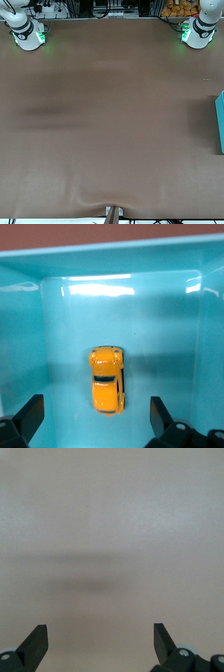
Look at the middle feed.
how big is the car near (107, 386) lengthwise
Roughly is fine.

Approximately 10 cm

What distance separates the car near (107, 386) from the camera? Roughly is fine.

Approximately 24 cm

